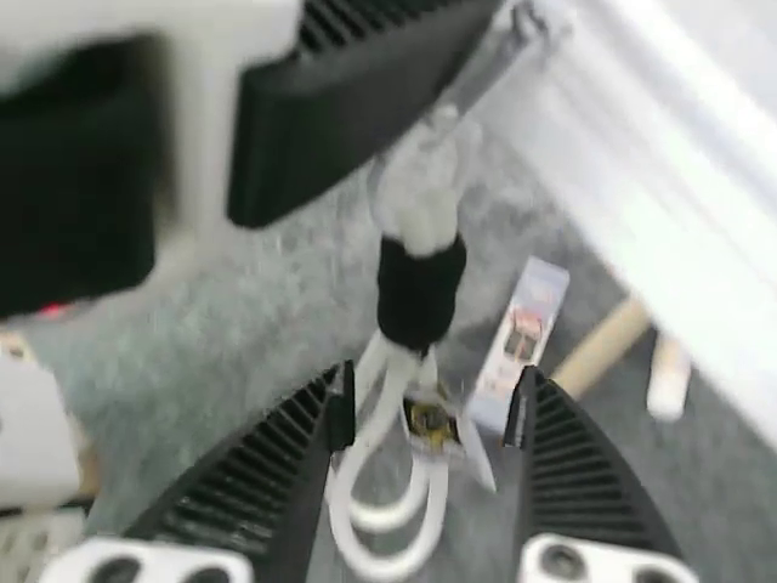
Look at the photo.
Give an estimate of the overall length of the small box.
6.3 centimetres
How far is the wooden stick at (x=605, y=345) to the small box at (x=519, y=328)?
3.2 centimetres
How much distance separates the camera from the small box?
18.4 centimetres
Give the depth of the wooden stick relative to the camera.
19.0 centimetres
